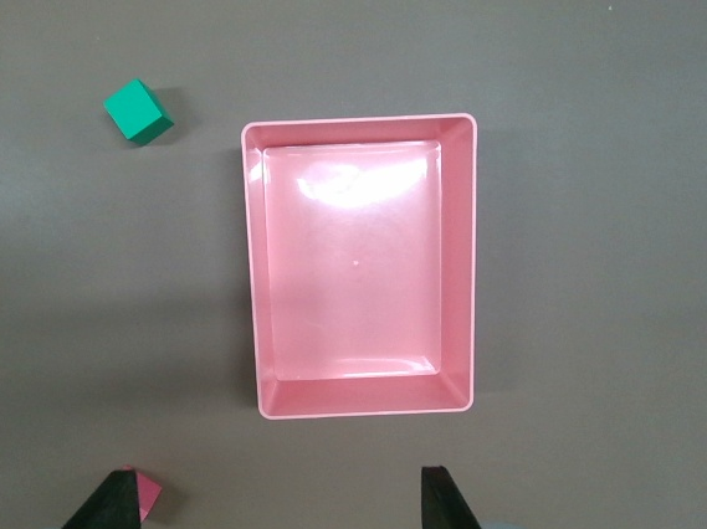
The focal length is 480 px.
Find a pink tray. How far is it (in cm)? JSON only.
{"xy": [360, 205], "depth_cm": 60.2}
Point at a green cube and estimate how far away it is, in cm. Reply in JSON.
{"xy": [137, 111], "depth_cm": 53.6}
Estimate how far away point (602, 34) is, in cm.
56.5
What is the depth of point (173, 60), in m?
0.573
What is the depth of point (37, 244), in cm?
60.9
